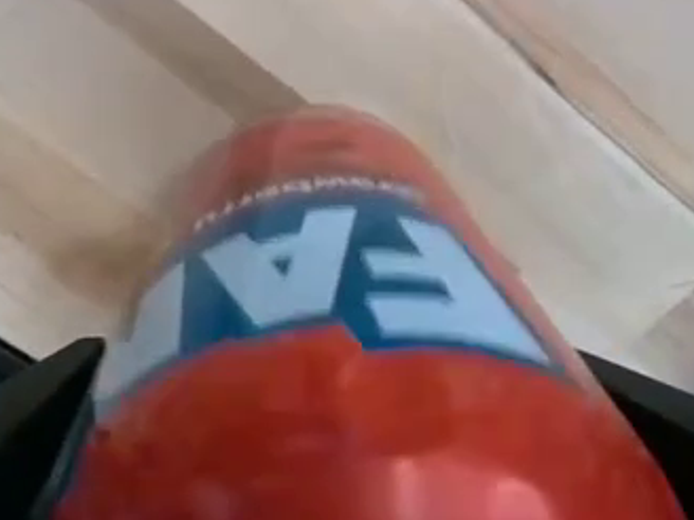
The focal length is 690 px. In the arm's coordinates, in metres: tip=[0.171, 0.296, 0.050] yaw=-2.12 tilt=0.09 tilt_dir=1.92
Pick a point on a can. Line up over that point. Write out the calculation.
Can: pixel (367, 451)
Spot straight below the gripper: (332, 225)
Gap right in the picture ≈ -0.001 m
Gap up in the picture ≈ 0.024 m (as if seen from straight overhead; perspective puts the point's pixel below the landing spot)
Picture right, in the arm's axes = (cos(yaw), sin(yaw)) = (cos(-2.12), sin(-2.12)) = (-0.522, -0.853)
Picture up, in the arm's axes = (-sin(yaw), cos(yaw)) = (0.853, -0.522)
Move = gap right × picture right + gap up × picture up = -0.001 × (-0.522, -0.853) + 0.024 × (0.853, -0.522) = (0.021, -0.012) m
New position = tip + move = (0.171, 0.296) + (0.021, -0.012) = (0.192, 0.284) m
Length of the move = √(0.021² + (-0.012)²) = 0.024 m
Lined up already (within 0.02 m)? 0.024 ≥ 0.02, so no
